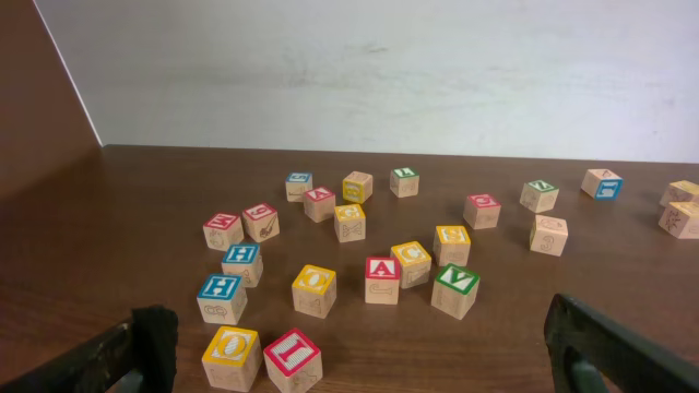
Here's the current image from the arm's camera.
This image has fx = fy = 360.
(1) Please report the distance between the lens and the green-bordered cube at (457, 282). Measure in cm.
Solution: 30.3 centimetres.
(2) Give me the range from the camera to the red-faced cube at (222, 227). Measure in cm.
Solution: 38.0 centimetres.
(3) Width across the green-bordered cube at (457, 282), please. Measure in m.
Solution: 0.037 metres.
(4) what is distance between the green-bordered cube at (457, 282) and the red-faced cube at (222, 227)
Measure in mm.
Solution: 245 millimetres.
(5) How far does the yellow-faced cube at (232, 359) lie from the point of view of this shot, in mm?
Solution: 240 millimetres.
